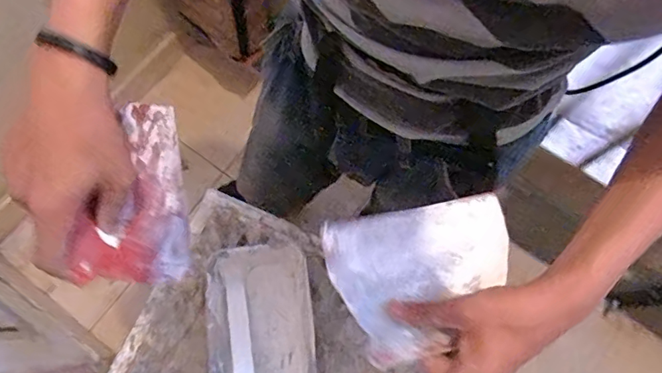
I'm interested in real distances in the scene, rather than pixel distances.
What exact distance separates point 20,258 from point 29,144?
135.4 cm

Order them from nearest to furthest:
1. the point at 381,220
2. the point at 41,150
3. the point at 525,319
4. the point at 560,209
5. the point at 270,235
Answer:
the point at 41,150, the point at 525,319, the point at 381,220, the point at 270,235, the point at 560,209

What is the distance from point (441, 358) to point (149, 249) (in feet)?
0.937

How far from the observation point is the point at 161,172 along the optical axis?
19.13 inches

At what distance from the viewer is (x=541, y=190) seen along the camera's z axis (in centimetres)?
115.9

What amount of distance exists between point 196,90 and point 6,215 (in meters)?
0.696

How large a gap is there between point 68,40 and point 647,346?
1.741 meters

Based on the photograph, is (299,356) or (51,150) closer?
(51,150)

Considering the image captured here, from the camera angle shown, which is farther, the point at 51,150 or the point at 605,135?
the point at 605,135

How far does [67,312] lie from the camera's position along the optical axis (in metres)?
1.459

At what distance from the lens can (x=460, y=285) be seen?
45.2cm

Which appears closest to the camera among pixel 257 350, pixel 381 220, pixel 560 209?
pixel 381 220

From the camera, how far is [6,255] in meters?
1.458

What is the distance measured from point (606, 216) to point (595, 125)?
486mm

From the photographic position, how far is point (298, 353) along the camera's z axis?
0.602m

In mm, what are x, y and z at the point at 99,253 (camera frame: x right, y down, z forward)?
(-198, 57, 416)

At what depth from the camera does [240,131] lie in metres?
1.645

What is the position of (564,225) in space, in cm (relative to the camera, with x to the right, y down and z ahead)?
(52.3, 8.8, 111.5)

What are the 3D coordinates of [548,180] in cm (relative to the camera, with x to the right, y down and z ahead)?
(50.3, -1.4, 115.6)

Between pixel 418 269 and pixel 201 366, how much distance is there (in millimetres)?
315

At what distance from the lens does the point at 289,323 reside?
0.616m

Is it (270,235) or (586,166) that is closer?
(270,235)

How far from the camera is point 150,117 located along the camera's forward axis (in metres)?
0.481
